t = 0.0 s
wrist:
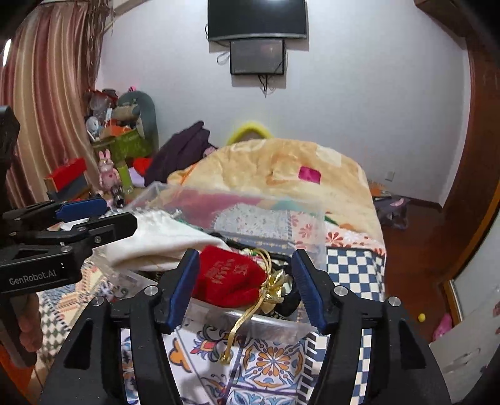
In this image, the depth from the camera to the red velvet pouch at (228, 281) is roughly 13.5 centimetres.
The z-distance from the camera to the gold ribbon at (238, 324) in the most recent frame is 11.7 centimetres.
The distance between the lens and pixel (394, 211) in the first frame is 109.7 centimetres.
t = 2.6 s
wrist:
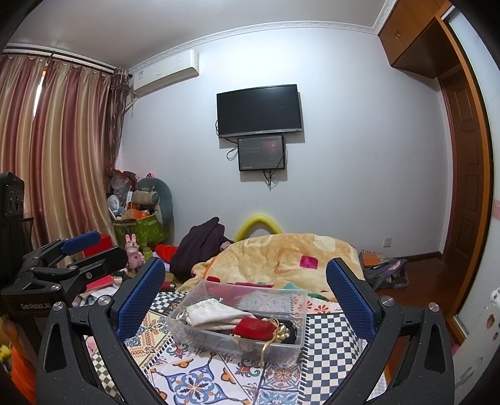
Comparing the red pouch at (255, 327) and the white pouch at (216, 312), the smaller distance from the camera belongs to the red pouch.
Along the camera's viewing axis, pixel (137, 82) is 164.6 centimetres out.
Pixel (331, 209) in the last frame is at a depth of 159.1 centimetres.
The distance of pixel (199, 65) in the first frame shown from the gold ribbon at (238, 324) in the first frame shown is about 169.4 centimetres.
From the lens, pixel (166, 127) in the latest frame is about 181.3 centimetres away.
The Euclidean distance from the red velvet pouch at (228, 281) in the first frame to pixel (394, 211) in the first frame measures 146.2 centimetres.
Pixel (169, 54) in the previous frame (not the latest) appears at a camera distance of 118.1 centimetres.
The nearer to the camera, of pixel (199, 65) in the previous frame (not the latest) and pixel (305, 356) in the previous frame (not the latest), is pixel (305, 356) in the previous frame (not the latest).
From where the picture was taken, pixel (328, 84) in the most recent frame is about 136.2 centimetres away.
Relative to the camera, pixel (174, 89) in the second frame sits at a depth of 170.8 centimetres.
